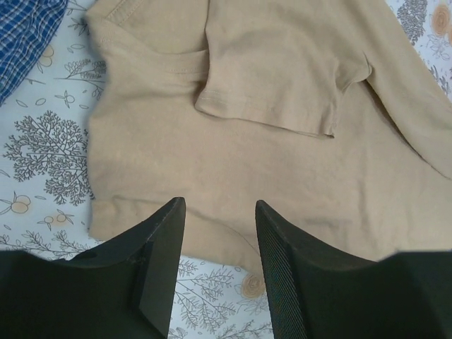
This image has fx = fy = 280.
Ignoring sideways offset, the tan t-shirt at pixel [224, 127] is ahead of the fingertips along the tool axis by 12 cm.
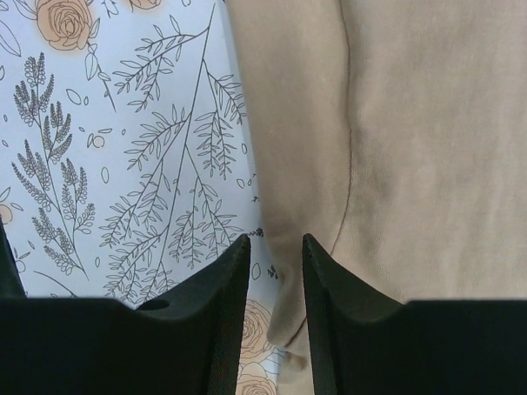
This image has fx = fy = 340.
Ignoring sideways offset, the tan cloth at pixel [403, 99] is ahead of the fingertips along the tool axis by 5 cm.
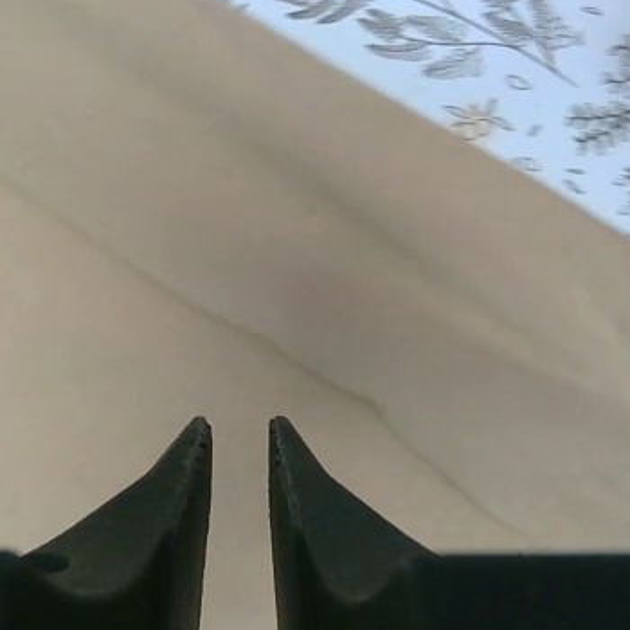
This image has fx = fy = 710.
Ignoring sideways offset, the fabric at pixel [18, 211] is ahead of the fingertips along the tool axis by 10 cm.
